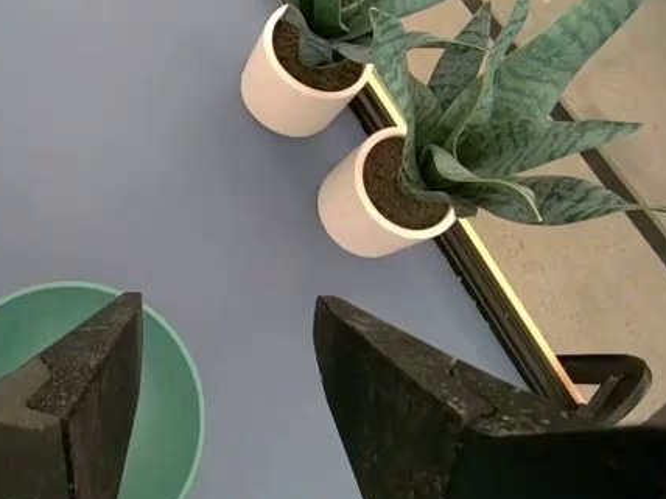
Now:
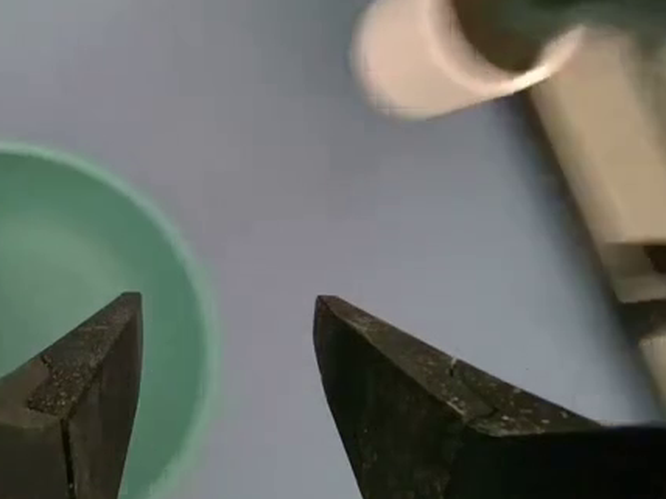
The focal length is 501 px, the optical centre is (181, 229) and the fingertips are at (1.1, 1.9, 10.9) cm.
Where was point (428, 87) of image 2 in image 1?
[370, 235]
